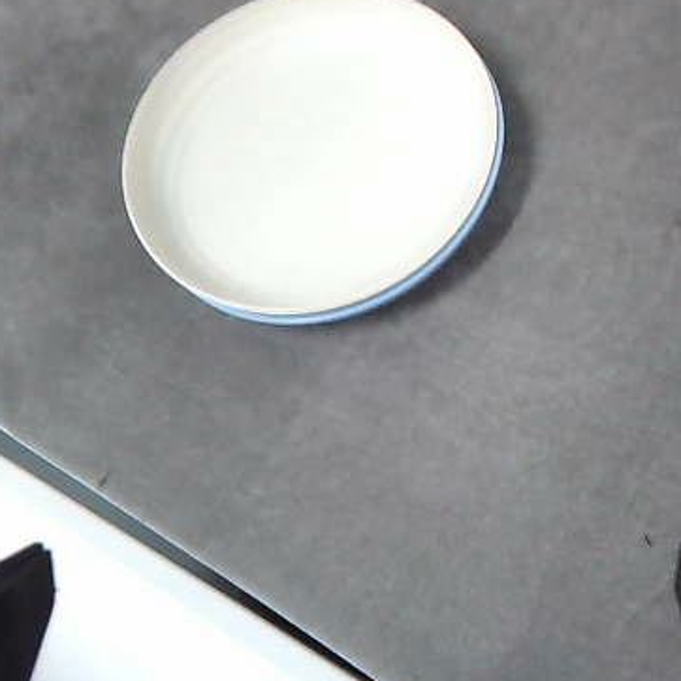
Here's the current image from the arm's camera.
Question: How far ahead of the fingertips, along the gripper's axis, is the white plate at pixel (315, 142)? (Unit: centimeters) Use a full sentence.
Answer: The along-axis distance from the fingertips to the white plate at pixel (315, 142) works out to 38.3 centimeters.

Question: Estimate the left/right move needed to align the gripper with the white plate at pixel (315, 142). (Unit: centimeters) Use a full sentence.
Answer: The sideways correction needed to align the end effector with the white plate at pixel (315, 142) is 2.8 centimeters left.

